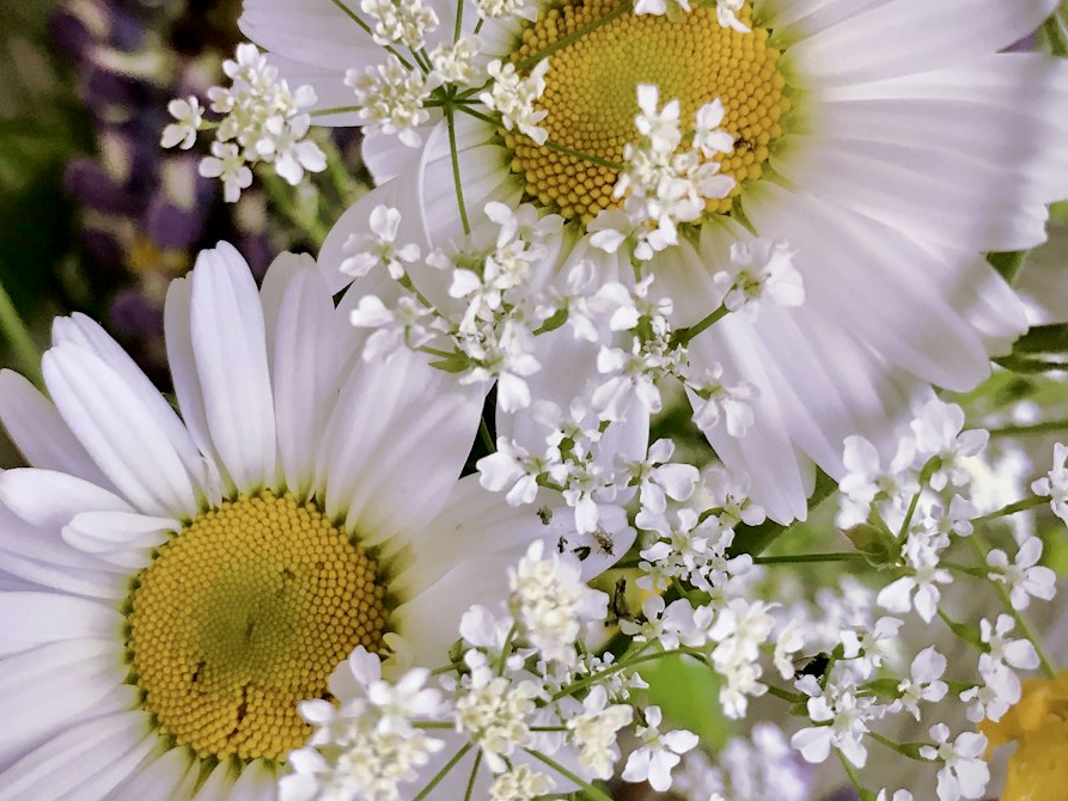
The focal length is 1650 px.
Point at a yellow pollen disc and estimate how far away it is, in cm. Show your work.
Position in the image: (616, 80)
Opposite edges: (504, 134), (775, 65)
Size in pixels = sqrt((775 - 504)^2 + (134 - 65)^2) = 280 px
Actual size: about 2.1 cm
Distance = focal length * actual size / size in pixels = 1650 * 2.1 / 280 = 12.4 cm
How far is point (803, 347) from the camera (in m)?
0.12
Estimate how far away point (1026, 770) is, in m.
0.12
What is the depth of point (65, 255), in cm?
14.0
